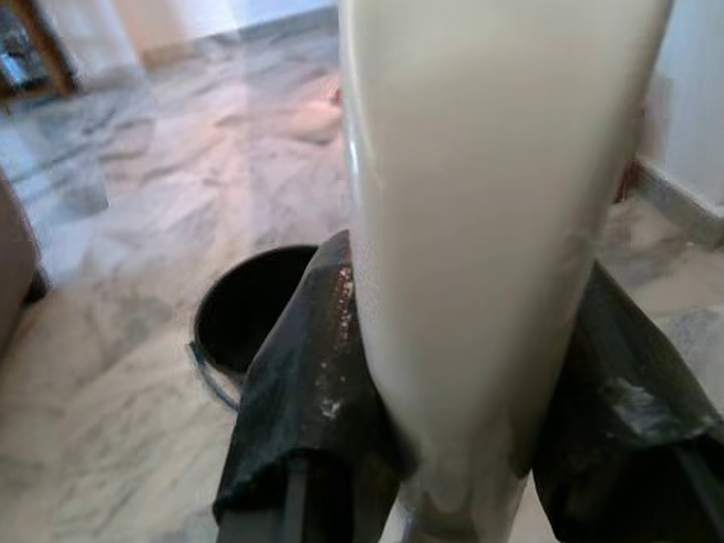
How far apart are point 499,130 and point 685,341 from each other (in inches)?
40.93

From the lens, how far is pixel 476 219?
0.242 feet

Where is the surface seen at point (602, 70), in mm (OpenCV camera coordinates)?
(30, -25, 64)

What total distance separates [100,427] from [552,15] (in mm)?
1193

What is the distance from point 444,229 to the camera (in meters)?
0.075

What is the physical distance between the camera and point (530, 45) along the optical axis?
6.4 cm

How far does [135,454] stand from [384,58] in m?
1.093

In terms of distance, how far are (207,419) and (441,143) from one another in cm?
104.6

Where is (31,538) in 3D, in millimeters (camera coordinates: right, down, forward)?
(-566, 457, 929)

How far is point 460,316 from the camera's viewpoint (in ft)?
0.263

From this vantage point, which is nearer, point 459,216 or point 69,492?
point 459,216

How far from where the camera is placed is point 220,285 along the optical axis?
879 millimetres

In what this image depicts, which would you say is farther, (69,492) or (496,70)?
(69,492)

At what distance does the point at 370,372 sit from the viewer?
7.7cm

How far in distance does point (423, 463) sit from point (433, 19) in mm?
61

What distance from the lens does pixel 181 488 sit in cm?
93.2

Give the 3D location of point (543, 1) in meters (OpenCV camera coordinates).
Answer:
(0.022, -0.033, 0.061)

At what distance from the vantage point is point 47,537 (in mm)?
926

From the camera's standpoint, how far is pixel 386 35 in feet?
0.225
